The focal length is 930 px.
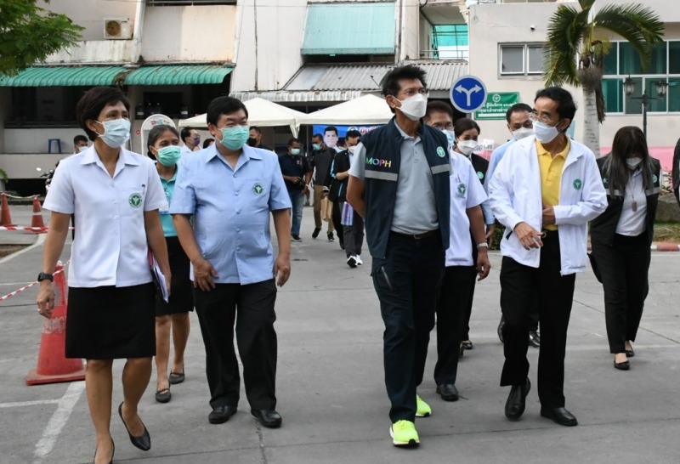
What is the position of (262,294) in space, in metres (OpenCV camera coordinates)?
(-0.47, 0.38, 5.66)

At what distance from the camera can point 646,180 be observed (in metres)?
7.26

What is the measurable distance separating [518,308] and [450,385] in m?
0.95

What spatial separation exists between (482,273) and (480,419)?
967mm

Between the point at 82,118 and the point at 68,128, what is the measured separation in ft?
94.3

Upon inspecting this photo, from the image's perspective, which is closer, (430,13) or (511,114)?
(511,114)

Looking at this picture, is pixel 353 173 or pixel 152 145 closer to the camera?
pixel 353 173

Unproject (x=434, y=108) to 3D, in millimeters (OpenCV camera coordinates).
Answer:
(713, -931, 6992)

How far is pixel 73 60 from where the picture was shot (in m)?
31.2

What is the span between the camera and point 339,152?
48.1ft

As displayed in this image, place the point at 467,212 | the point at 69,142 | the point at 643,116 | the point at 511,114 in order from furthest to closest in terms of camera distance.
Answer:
the point at 69,142
the point at 643,116
the point at 511,114
the point at 467,212

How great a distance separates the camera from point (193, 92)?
32469 mm

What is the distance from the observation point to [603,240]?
732 cm

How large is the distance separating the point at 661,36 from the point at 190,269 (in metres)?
20.6

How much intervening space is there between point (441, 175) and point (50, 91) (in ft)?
97.5

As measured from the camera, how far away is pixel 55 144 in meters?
32.2

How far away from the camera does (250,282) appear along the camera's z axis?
221 inches

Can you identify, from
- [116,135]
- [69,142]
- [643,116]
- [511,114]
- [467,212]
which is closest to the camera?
[116,135]

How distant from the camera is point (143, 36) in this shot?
31984 millimetres

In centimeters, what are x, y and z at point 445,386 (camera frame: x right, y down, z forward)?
(71, 104, 626)

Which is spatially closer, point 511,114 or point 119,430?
point 119,430

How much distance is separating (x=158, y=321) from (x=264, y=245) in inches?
45.7

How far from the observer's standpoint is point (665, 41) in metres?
28.1
